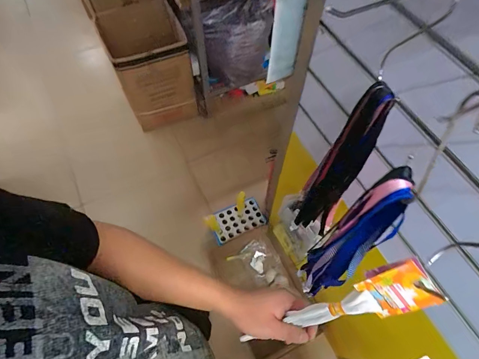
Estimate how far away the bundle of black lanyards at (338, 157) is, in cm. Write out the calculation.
Opposite edges: (387, 84), (303, 227)
Physical size ≈ 29.5 cm
Size in the image = √((387 − 303)² + (227 − 84)²) = 166 px
Focal length ≈ 300 px
Distance = focal length × physical size / size in the image = 300 × 29.5 / 166 = 53.3 cm
